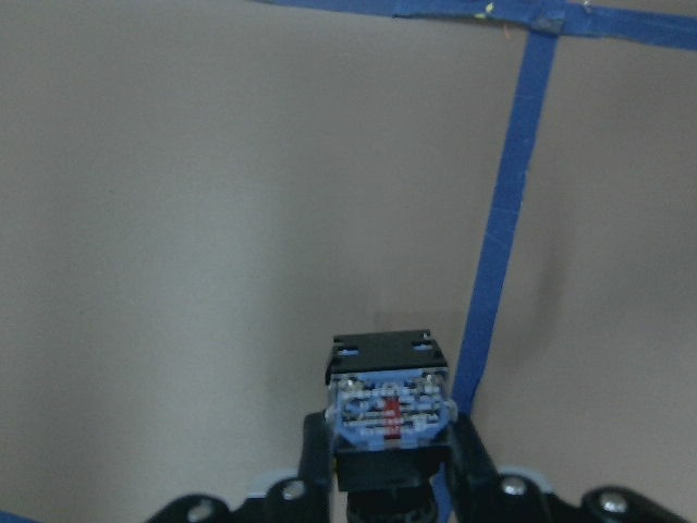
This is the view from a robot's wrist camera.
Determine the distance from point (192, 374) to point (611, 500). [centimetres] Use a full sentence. Between point (192, 374) and point (611, 500), the distance is 15.3 cm.
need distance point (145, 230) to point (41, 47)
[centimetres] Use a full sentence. Point (145, 230) and point (41, 47) sit about 8.1 cm from each other.
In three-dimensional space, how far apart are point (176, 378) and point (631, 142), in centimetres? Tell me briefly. Straight-line distance, point (176, 378) to point (631, 142): 18.7 cm.
